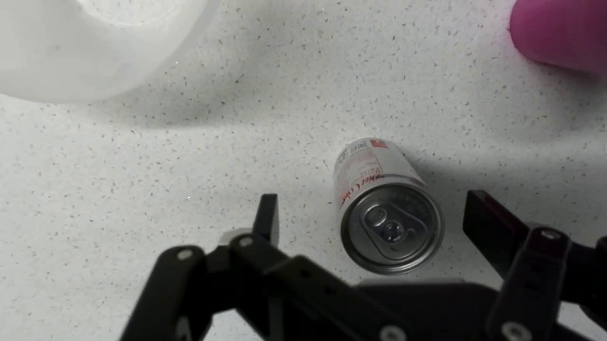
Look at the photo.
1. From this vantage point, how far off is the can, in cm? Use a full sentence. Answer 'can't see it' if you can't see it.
The distance from the camera to the can is 17 cm.
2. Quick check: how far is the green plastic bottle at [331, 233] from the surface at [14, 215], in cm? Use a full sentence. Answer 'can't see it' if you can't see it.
can't see it
